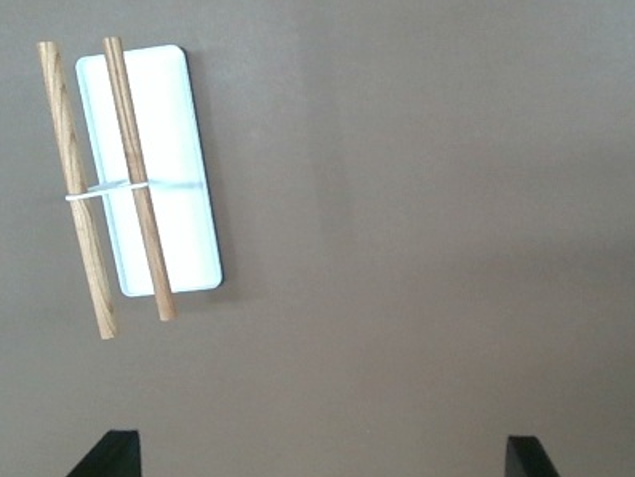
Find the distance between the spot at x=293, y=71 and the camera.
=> Roughly 59 centimeters from the viewpoint.
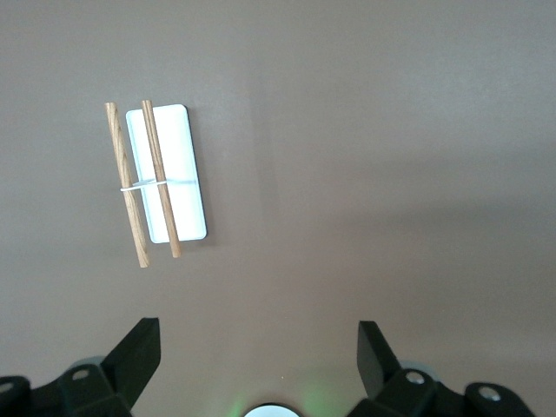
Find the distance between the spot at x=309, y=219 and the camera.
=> Roughly 61 centimeters from the viewpoint.
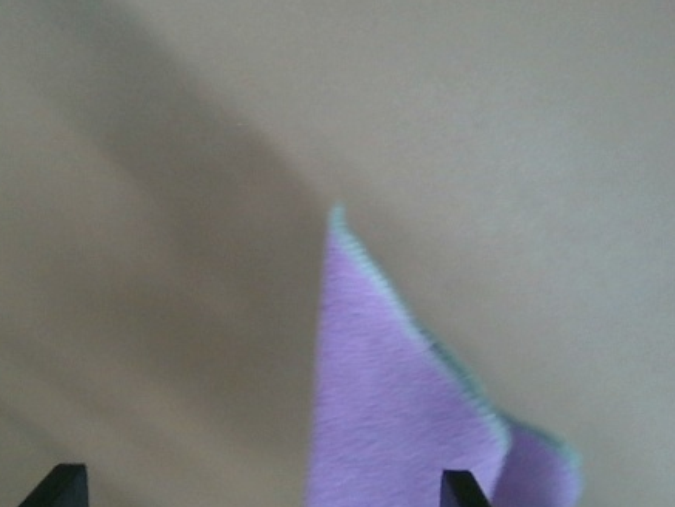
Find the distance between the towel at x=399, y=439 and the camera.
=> Roughly 23 centimeters from the viewpoint.
